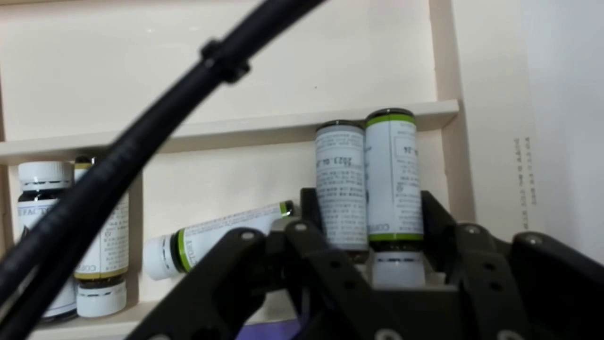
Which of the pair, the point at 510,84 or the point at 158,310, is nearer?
the point at 158,310

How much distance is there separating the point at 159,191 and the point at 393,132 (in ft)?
0.425

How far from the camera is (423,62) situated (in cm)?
19.6

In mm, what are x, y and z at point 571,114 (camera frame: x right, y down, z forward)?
(159, -35, 206)

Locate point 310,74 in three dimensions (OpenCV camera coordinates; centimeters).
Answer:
(0.4, -5.5, 19.5)

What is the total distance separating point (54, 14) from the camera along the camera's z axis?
0.627ft

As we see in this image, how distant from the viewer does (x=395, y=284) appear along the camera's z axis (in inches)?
5.83

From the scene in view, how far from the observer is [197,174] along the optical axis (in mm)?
194

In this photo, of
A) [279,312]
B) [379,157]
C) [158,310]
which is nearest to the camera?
[158,310]

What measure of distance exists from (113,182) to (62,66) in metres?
0.143

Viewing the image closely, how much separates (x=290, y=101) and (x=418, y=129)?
73mm

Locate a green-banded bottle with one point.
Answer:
[394, 175]

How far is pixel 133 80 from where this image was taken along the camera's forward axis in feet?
0.630

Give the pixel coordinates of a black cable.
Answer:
[167, 113]

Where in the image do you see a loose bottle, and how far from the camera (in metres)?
[205, 238], 0.178 metres

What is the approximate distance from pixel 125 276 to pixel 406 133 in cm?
16.2

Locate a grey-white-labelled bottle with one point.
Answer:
[340,183]

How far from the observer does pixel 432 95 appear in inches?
7.70

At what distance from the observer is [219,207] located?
19.4 cm

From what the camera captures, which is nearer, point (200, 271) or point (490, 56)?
point (200, 271)

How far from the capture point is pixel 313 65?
195 mm
